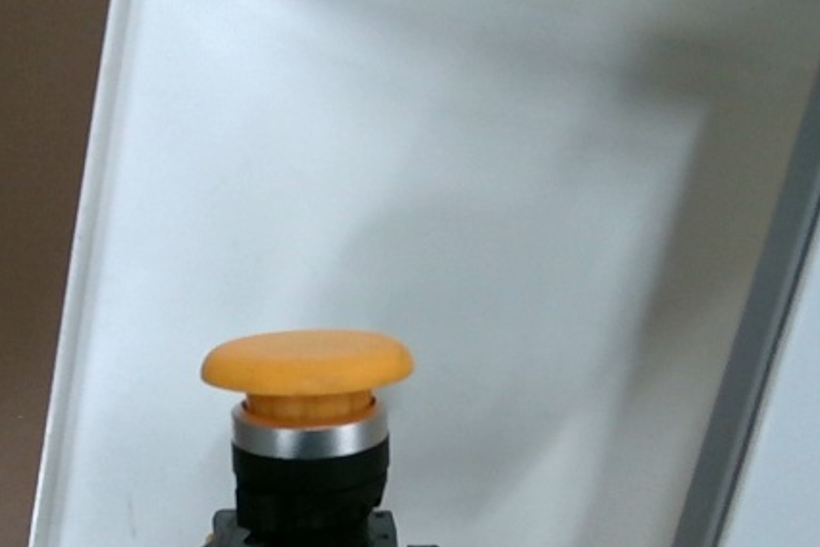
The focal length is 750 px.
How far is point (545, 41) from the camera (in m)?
0.180
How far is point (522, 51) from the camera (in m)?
0.181
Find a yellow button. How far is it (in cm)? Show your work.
Pixel: (305, 376)
Edges: (211, 384), (410, 371)
Size in pixels = √((410 − 211)² + (384 − 371)²) = 199 px
Real size ≈ 3.7 cm
Distance = focal length × real size ÷ size in pixels = 750 × 3.7 ÷ 199 = 13.9 cm
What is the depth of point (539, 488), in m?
0.212
